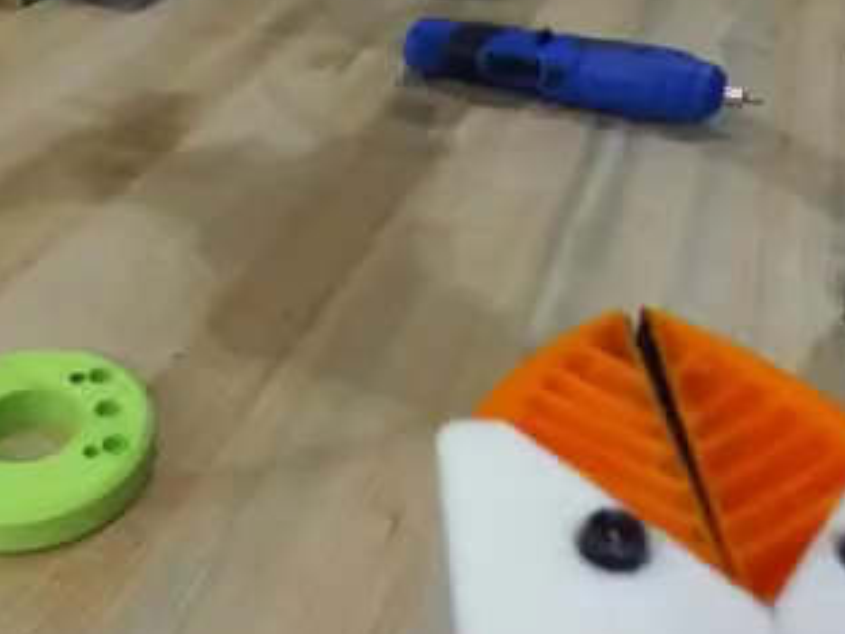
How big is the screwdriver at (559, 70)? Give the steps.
True span ≈ 23.5 cm
Opposite edges: (403, 50), (752, 96)
Span in pixels = √((752 − 403)² + (96 − 50)²) = 352 px
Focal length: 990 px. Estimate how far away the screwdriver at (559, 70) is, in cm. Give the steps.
Distance from the camera = focal length × true span ÷ span in pixels = 990 × 23.5 ÷ 352 = 66.1 cm
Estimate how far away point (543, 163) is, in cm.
58.1
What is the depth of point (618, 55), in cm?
61.3
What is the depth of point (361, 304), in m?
0.461
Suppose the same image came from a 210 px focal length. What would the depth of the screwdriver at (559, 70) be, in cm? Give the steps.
Distance from the camera = focal length × true span ÷ span in pixels = 210 × 23.5 ÷ 352 = 14.0 cm
